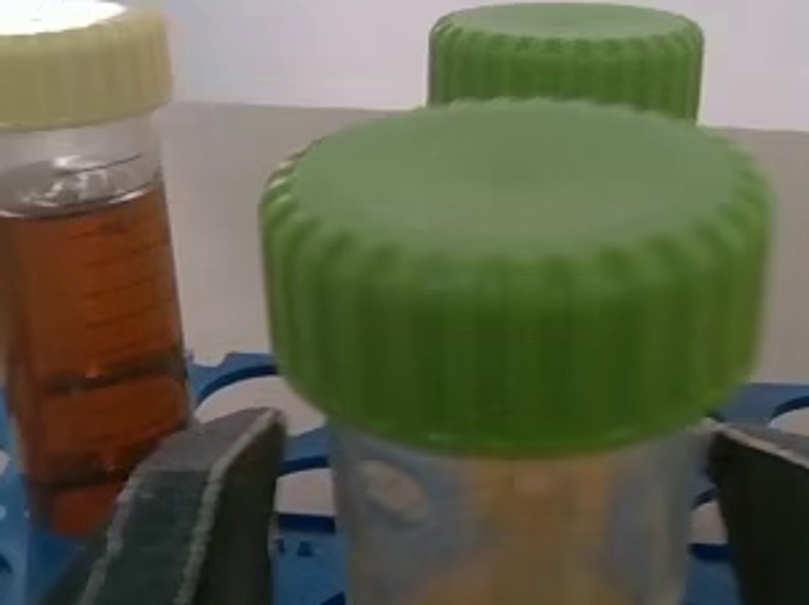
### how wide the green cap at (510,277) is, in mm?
Roughly 34 millimetres.

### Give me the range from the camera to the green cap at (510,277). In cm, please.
I'd say 6.3 centimetres.

